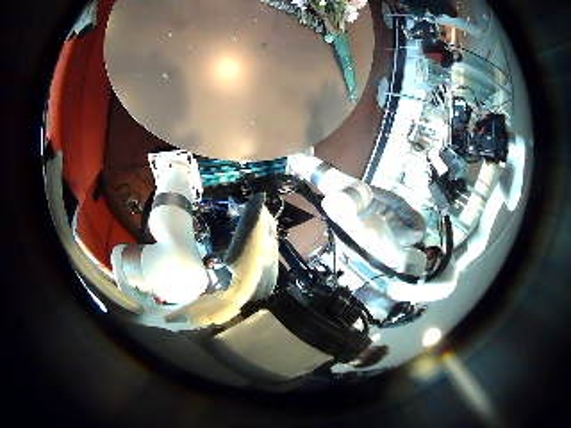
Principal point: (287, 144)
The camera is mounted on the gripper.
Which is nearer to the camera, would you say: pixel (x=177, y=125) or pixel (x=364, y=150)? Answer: pixel (x=177, y=125)
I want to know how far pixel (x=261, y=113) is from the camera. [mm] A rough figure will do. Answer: 324
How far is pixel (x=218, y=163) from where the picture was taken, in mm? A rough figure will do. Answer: 380
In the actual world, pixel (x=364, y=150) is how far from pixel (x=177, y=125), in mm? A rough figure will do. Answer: 2935
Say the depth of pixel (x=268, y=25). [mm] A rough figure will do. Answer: 242
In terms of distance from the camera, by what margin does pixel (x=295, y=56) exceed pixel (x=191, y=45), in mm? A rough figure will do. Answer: 126
